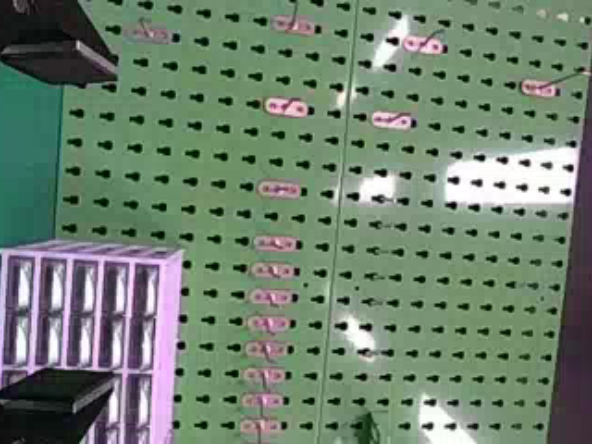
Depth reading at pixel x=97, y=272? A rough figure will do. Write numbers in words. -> Fifty-six centimetres.
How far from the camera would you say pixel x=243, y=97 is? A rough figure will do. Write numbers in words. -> Seventy-two centimetres.
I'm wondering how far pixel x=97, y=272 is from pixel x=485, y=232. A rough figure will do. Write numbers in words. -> Sixty-nine centimetres.
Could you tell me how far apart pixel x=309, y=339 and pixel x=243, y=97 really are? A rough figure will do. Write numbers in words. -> Forty-six centimetres.
